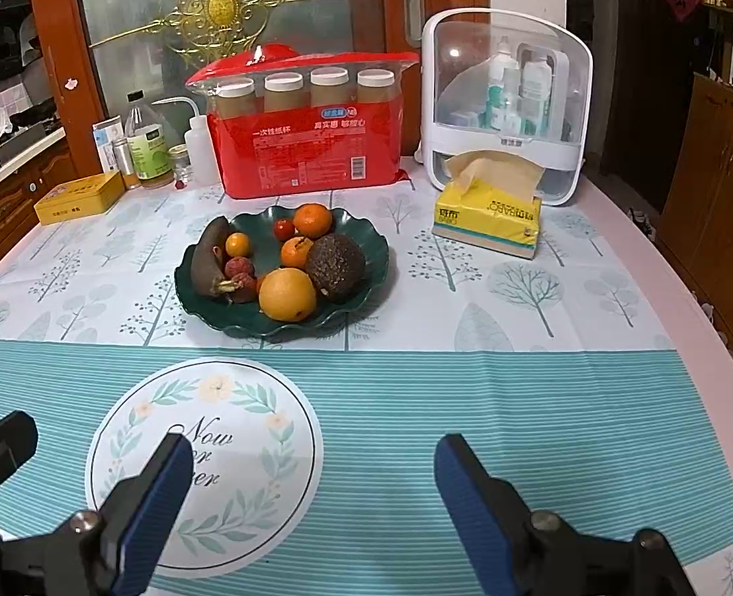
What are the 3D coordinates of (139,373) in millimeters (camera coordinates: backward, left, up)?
(-340, 217, -70)

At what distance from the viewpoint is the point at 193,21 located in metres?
0.591

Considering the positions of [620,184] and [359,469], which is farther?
[620,184]

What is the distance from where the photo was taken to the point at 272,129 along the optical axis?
0.535 m

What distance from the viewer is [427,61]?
0.512 m

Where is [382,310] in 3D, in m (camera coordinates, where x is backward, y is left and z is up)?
(-0.410, -0.016, -0.012)

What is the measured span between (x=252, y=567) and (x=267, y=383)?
0.160 metres

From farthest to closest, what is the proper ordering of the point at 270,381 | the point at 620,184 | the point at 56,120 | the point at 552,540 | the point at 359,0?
the point at 620,184 > the point at 56,120 > the point at 359,0 > the point at 270,381 > the point at 552,540

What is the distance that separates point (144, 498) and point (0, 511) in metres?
0.329

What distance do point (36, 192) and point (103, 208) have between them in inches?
46.36

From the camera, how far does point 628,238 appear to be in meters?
0.544

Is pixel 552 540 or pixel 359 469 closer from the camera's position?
pixel 552 540

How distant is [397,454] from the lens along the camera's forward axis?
0.286 m

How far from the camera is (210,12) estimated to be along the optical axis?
0.582m

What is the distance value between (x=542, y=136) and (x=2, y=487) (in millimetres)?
788

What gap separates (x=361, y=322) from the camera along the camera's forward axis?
397mm

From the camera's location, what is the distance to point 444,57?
1.631ft

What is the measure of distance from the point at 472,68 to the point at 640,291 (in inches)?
16.12

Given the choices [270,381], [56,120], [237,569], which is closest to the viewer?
[237,569]

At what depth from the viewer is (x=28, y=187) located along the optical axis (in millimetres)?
1228

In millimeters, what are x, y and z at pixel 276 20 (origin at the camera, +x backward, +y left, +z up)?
(-615, 146, 525)

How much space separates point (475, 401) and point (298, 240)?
0.823ft

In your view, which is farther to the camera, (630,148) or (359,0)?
(630,148)
